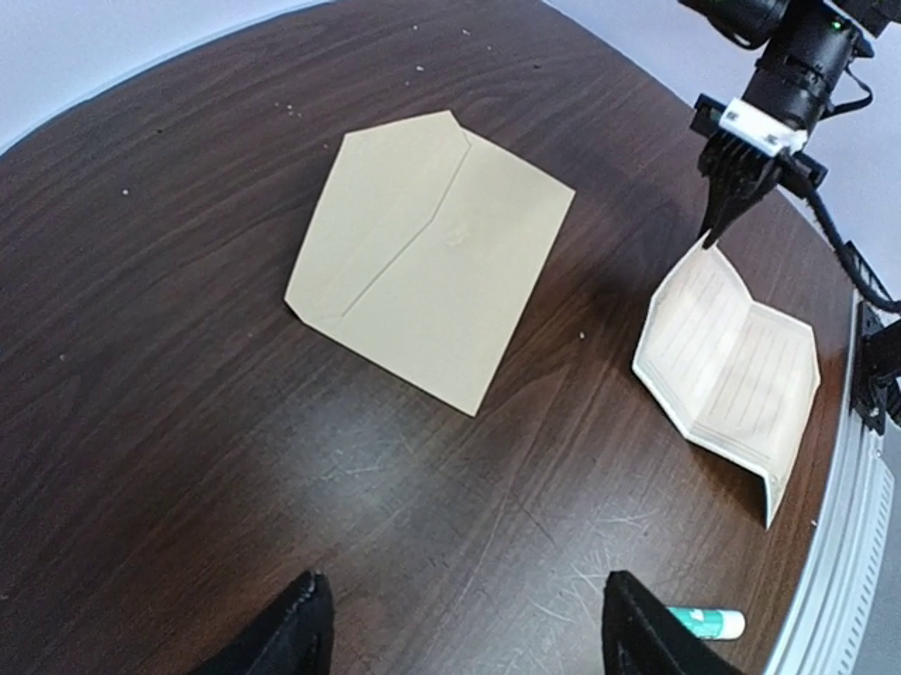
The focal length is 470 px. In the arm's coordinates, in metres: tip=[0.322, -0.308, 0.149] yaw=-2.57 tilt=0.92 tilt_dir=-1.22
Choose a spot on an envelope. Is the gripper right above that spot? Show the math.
Envelope: at (432, 231)
Spot straight below the gripper: (387, 580)
Gap right in the image ≈ 0.014 m
Gap up in the image ≈ 0.217 m
Image right, in the arm's axes = (cos(yaw), sin(yaw)) = (cos(-2.57), sin(-2.57)) = (-0.841, -0.541)
Image up, in the arm's axes = (-sin(yaw), cos(yaw)) = (0.541, -0.841)
Move = gap right × image right + gap up × image up = 0.014 × (-0.841, -0.541) + 0.217 × (0.541, -0.841) = (0.106, -0.190) m
Goal = tip + move = (0.322, -0.308) + (0.106, -0.190) = (0.428, -0.498) m
Length of the move = √(0.106² + (-0.190)²) = 0.218 m
Lined up (within 0.02 m)? 0.218 ≥ 0.02, so no
